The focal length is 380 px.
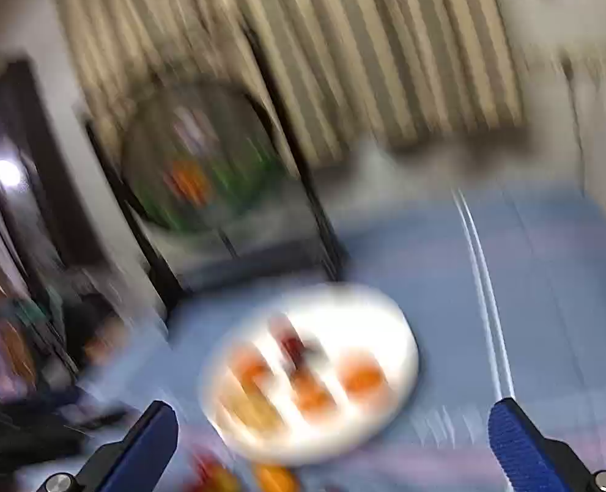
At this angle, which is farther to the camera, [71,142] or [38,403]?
[71,142]

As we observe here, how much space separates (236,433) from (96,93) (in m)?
1.388

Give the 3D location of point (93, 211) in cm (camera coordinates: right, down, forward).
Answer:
(-102.2, -19.8, 163.0)

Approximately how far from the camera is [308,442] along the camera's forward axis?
0.340 metres

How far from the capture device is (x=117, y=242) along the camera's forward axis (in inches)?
66.00

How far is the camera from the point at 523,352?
0.327m

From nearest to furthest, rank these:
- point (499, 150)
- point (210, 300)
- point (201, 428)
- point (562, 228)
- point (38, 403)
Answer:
point (38, 403)
point (201, 428)
point (562, 228)
point (210, 300)
point (499, 150)

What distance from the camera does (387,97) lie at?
0.983 meters

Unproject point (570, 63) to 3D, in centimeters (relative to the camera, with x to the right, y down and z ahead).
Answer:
(75.7, -57.7, 80.4)

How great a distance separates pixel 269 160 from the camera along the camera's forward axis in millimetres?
559

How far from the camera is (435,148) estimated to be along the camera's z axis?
1.088 meters

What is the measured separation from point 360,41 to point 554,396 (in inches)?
38.33

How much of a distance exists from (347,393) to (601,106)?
1.132 meters

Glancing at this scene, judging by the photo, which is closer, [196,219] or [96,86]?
[196,219]

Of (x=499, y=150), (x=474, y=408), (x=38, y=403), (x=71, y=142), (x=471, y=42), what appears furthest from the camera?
(x=71, y=142)

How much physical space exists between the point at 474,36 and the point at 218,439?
3.398ft

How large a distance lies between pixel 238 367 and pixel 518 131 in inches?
40.33

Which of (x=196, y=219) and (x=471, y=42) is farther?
(x=471, y=42)

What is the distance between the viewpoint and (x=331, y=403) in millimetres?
369

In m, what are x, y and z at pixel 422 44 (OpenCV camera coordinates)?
(0.288, -0.523, 0.827)

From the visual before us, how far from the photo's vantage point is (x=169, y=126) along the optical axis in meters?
0.558

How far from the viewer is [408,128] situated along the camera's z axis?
1005mm

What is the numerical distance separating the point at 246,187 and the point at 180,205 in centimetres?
12.8
